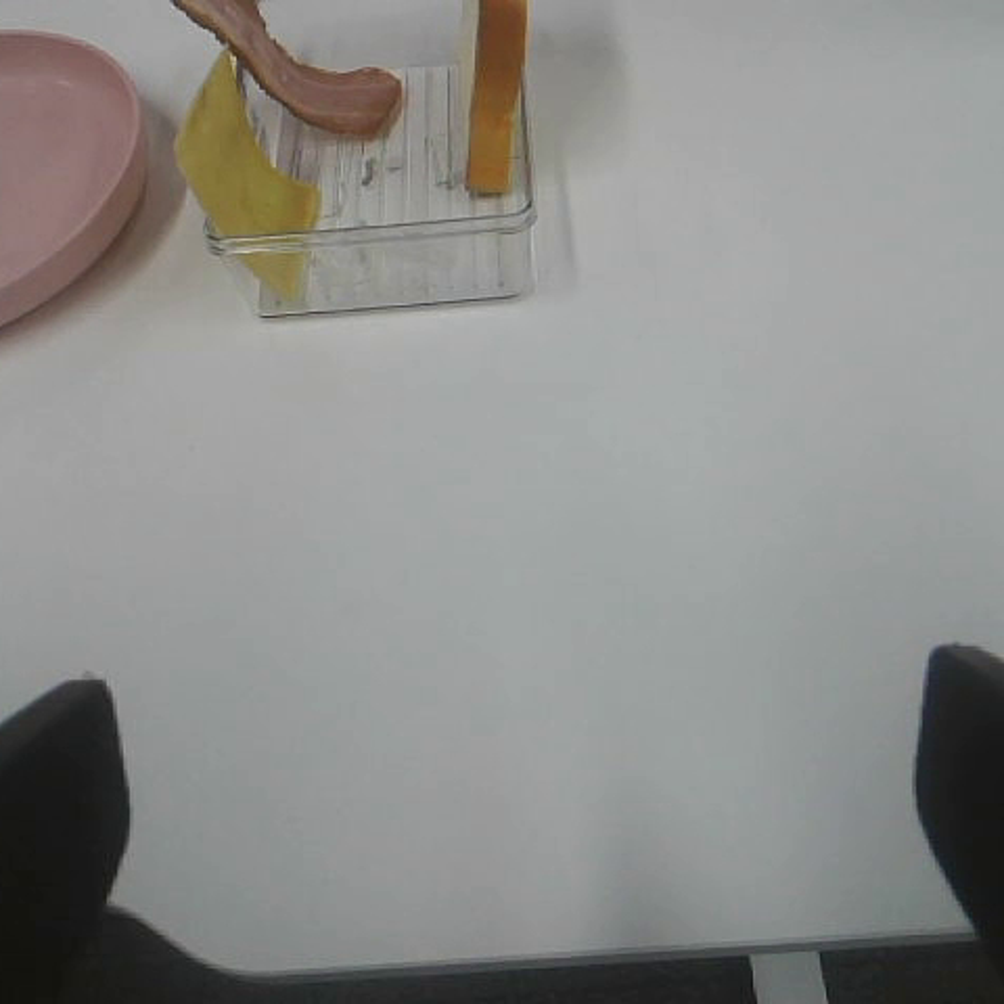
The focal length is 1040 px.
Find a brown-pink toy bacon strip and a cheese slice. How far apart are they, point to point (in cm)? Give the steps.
Brown-pink toy bacon strip: at (352, 103), depth ≈ 51.7 cm
Cheese slice: at (496, 61), depth ≈ 42.9 cm
Gap across the image ≈ 7.3 cm
Depth gap = 51.7 − 42.9 = 8.8 cm
Straight-line distance = √(gap across the image² + depth gap²) = √(7.3² + 8.8²) = 11.4 cm
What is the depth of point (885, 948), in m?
0.294
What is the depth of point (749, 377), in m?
0.410
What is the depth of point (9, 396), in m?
0.433
